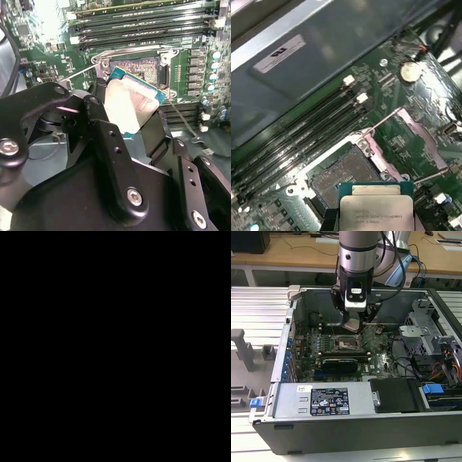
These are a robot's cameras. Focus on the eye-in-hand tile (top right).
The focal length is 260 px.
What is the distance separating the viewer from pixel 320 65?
0.211 m

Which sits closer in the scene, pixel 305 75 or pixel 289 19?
pixel 289 19

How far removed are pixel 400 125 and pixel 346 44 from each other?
98 millimetres

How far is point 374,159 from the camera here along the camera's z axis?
24.4 cm

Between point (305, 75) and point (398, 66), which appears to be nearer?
point (305, 75)

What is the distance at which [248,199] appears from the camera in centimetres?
24.6

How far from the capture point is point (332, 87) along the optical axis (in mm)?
258

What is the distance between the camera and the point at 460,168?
0.247 metres

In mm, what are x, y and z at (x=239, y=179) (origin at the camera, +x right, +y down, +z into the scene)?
(-100, 60, 250)

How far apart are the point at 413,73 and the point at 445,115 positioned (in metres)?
0.051

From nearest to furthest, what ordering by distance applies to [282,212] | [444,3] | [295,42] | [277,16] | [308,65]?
[277,16] < [295,42] < [308,65] < [282,212] < [444,3]

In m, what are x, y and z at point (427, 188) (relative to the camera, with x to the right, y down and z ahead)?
(0.075, 0.067, 0.238)

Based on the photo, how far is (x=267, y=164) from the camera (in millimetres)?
254

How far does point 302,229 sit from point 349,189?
0.393 feet

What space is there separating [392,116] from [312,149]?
0.270ft

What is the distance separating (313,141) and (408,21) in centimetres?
14.8

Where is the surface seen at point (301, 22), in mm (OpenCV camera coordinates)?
(-19, -39, 111)

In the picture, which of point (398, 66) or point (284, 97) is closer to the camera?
point (284, 97)

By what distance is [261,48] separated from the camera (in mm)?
111

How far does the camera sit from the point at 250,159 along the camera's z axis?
254mm

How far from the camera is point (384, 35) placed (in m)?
0.250

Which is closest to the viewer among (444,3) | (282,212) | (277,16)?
(277,16)
